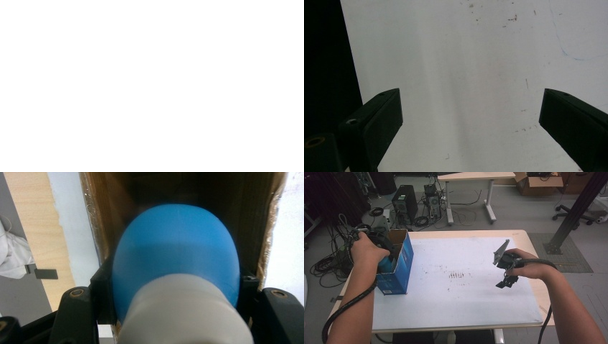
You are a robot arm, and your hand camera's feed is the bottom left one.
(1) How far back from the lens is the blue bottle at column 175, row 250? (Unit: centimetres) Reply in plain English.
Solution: The distance from the camera to the blue bottle at column 175, row 250 is 6.9 centimetres.
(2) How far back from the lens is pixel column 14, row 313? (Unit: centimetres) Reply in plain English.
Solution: The distance between the lens and pixel column 14, row 313 is 116.9 centimetres.
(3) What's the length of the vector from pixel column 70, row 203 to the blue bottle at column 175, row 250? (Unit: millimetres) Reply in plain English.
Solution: The distance separating pixel column 70, row 203 and the blue bottle at column 175, row 250 is roughly 246 millimetres.
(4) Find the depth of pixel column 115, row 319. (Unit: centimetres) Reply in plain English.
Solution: The camera is separated from pixel column 115, row 319 by 8.3 centimetres.
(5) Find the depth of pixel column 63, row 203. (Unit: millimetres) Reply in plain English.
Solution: Relative to the camera, pixel column 63, row 203 sits at a depth of 250 millimetres.
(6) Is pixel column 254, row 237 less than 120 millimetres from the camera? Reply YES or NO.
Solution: YES
